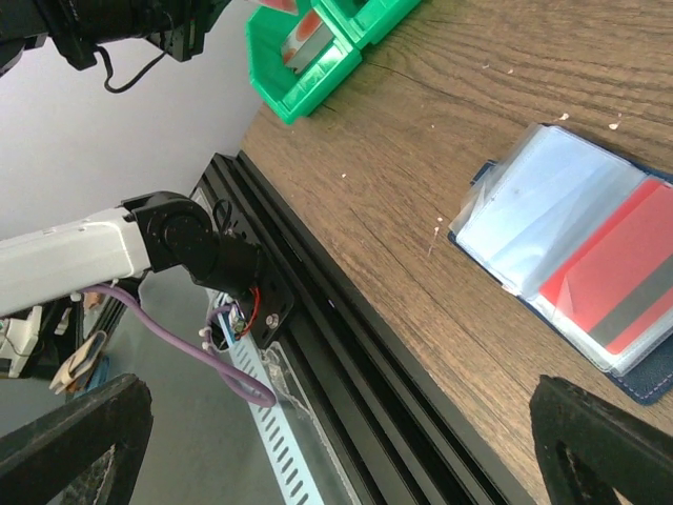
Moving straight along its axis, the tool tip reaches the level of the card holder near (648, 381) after 84 mm.
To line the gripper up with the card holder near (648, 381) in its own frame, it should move 151 mm right and 70 mm down.
